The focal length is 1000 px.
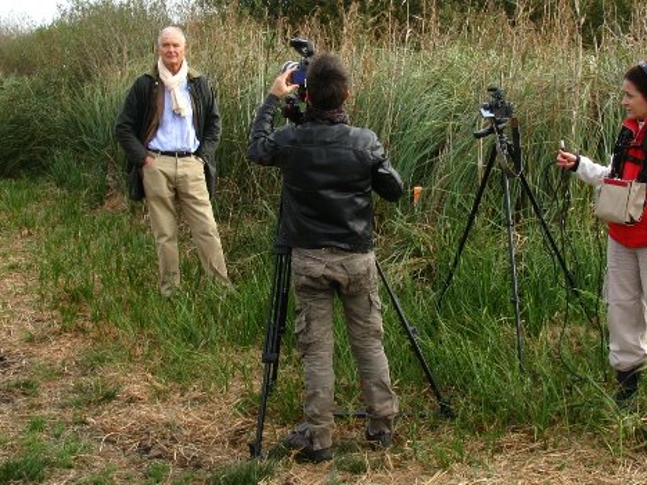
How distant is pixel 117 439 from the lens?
486 cm

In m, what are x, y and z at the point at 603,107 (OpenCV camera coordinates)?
(2.03, -0.98, 7.20)

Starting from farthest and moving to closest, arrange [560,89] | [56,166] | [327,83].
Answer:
[56,166] → [560,89] → [327,83]

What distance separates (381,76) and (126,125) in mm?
2127

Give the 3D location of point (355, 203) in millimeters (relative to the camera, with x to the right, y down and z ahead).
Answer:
(138, -171, 4334)

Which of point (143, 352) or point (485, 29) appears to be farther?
point (485, 29)

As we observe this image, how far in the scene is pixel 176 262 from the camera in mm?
7209

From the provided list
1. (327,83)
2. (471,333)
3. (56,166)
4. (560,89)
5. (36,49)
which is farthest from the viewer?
(36,49)

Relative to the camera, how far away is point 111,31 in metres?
13.0

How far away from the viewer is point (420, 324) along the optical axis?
18.7ft

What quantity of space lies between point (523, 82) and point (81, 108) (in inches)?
252

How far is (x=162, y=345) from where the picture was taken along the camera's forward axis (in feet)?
19.7

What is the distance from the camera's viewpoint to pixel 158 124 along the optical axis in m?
7.06

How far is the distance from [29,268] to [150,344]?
2.49 m

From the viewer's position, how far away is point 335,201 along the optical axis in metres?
4.31

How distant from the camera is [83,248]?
330 inches

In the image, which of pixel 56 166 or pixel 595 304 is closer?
pixel 595 304

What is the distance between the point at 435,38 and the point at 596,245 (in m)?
3.03

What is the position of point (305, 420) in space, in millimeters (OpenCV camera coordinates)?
(-81, 807, 4553)

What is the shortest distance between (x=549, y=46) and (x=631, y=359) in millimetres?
3824

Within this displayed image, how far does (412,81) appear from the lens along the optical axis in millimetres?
7913

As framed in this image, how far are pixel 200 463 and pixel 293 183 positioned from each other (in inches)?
53.0
